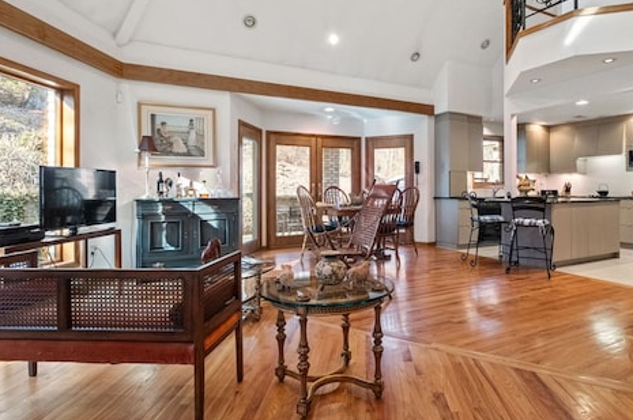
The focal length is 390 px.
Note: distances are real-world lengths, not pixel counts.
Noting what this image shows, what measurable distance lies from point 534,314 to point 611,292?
126 centimetres

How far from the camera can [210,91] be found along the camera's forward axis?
5.36 meters

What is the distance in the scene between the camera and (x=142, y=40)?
16.3ft

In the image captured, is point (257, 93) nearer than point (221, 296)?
No

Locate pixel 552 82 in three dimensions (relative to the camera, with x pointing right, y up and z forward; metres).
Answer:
(3.05, 1.66, 4.62)

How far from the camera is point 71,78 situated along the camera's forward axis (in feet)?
13.9

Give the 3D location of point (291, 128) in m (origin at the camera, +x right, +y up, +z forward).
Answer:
(-0.41, 1.48, 7.01)

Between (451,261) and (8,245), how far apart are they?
4.74 m

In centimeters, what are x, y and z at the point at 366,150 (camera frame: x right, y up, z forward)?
(102, 119, 756)

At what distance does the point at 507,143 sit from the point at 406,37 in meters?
2.29

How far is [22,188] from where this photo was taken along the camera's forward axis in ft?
12.8

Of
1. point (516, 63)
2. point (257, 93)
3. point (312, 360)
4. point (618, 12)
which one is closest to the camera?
point (312, 360)

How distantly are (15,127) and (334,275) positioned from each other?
345 centimetres

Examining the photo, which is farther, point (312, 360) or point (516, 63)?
point (516, 63)

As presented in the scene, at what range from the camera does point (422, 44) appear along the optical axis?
237 inches

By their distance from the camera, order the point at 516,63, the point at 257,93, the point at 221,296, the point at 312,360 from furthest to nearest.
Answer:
1. the point at 257,93
2. the point at 516,63
3. the point at 312,360
4. the point at 221,296

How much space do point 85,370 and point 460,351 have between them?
7.56 ft

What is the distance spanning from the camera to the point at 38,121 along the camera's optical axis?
4100 millimetres

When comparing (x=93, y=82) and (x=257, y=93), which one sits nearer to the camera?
(x=93, y=82)

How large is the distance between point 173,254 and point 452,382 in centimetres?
368

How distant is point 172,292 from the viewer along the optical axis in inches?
73.4

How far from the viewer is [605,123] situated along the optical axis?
6184mm

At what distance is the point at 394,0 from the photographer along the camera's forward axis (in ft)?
17.4
